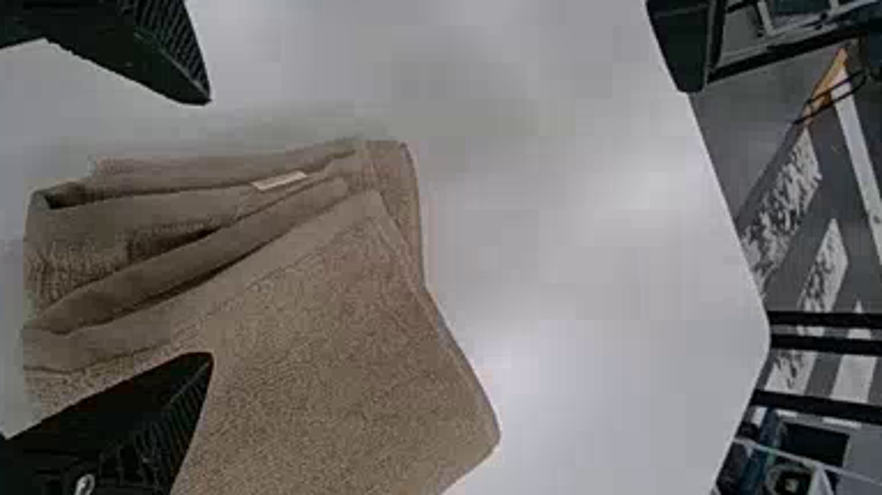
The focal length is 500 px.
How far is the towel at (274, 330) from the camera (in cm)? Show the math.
Real size: about 19.6 cm
Endpoints: (23, 354), (438, 316)
Size in pixels = sqrt((438 - 23)^2 + (354 - 316)^2) = 417 px
Depth = focal length * real size / size in pixels = 500 * 19.6 / 417 = 23.5 cm
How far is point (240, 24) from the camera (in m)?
0.27
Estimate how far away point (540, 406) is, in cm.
37.8
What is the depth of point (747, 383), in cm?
60.1
